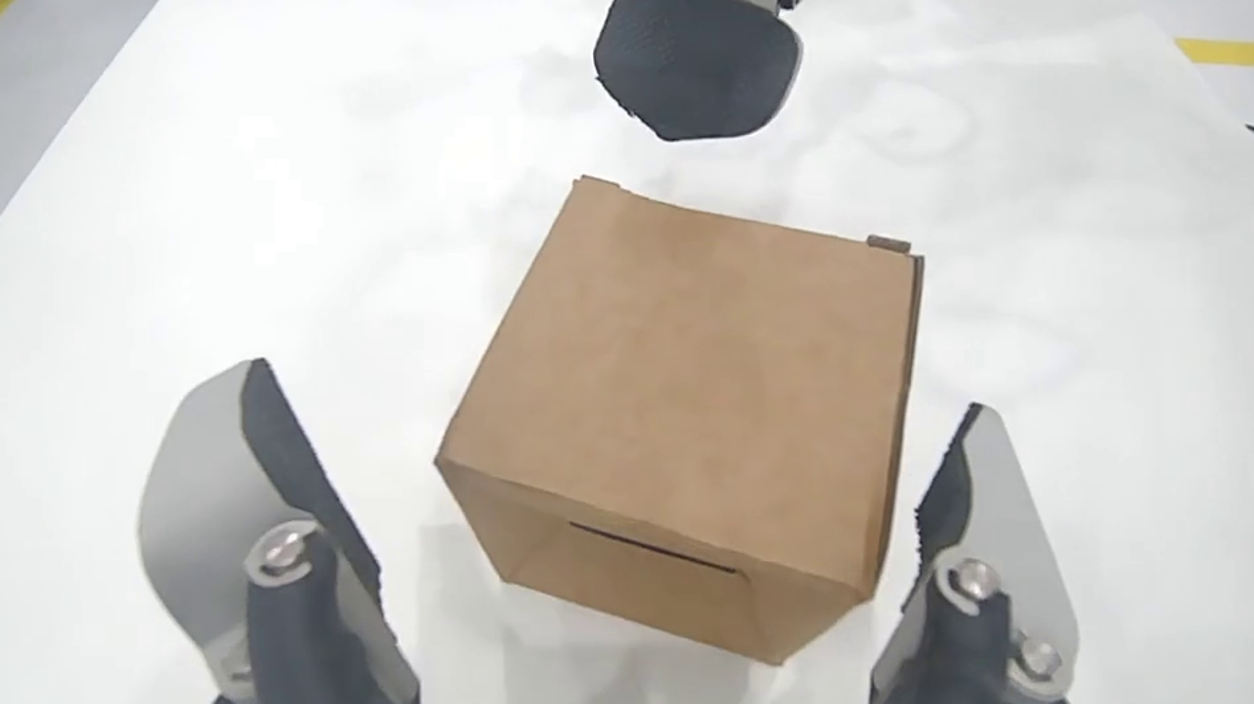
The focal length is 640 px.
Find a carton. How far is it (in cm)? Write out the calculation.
Location: (690, 388)
Edge pixels: (473, 377), (898, 468)
Apparent size = √((898 - 473)² + (468 - 377)²) = 435 px
Physical size ≈ 8.1 cm
Depth = focal length · physical size / apparent size = 640 · 8.1 / 435 = 11.9 cm
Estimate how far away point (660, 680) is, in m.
0.17
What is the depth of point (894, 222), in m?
0.26
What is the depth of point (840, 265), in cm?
13.6
